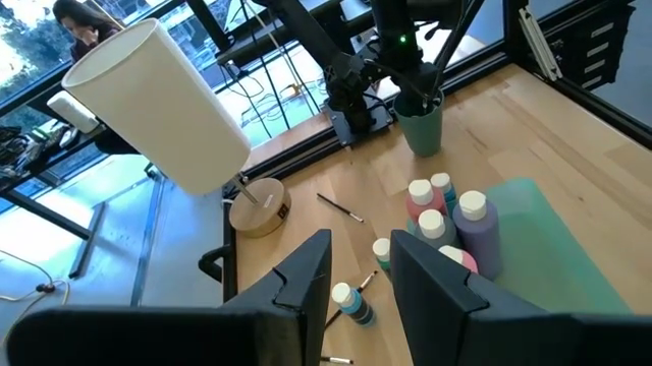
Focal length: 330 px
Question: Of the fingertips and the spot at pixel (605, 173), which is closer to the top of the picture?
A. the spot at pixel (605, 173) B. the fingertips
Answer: A

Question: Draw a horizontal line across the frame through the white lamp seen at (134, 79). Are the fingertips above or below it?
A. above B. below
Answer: B

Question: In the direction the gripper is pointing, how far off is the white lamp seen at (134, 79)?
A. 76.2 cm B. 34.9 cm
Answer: B

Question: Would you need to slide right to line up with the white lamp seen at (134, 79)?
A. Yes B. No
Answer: B

